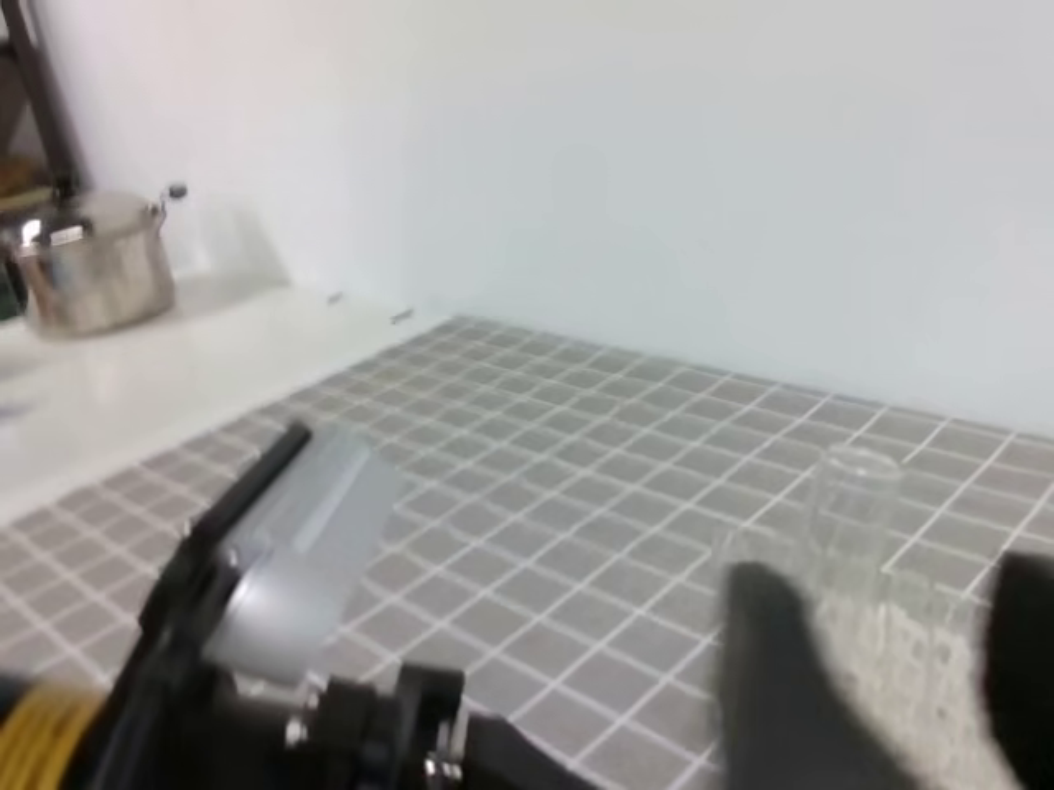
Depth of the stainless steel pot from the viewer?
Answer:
Somewhere near 46.5 inches.
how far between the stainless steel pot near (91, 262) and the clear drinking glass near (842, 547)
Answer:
Approximately 36.5 inches.
